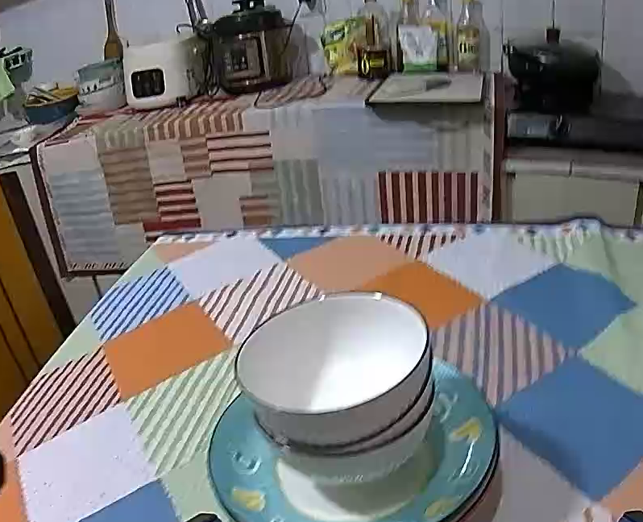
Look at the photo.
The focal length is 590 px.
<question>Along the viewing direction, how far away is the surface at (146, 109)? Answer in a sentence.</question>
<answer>I'd say 177 centimetres.</answer>
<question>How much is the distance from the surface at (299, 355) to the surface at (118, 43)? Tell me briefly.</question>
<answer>Estimated: 188 centimetres.</answer>
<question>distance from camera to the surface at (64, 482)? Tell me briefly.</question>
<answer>47 centimetres.</answer>
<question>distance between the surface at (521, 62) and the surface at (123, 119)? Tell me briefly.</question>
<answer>Around 115 centimetres.</answer>
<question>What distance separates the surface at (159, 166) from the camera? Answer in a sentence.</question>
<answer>The surface at (159, 166) sits about 165 centimetres away.</answer>
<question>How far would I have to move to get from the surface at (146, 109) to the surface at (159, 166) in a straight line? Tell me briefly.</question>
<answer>Close to 25 centimetres.</answer>
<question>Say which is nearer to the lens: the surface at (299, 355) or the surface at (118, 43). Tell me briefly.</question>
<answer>The surface at (299, 355), it seems.</answer>
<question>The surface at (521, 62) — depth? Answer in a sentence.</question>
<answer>The camera is 150 centimetres from the surface at (521, 62).</answer>
